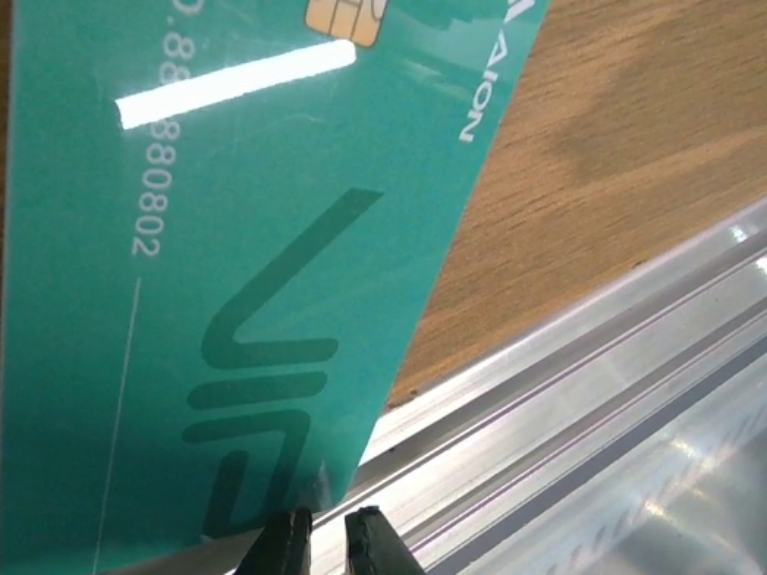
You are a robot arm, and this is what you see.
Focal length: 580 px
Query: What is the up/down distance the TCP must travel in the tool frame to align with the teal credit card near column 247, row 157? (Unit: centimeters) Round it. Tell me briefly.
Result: Shift 6 centimeters up to line up.
